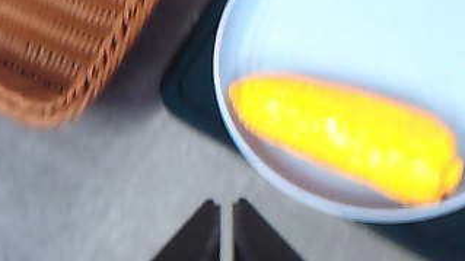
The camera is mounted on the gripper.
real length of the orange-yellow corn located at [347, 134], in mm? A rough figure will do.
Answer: 132 mm
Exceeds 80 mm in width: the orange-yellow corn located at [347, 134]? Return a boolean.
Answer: False
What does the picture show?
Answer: It shows an ear of corn in a pale round dish, with part of a woven basket nearby and a dark gripper at the bottom edge.
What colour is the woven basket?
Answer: The woven basket is brown.
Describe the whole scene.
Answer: A bright ear of corn lies in a pale, round dish on the right, with something dark beneath the dish. Part of a woven basket is in the top left corner, and dark gripper fingers reach in from the bottom edge over a grey surface.
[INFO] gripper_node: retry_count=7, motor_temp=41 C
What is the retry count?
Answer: The retry count is 7.
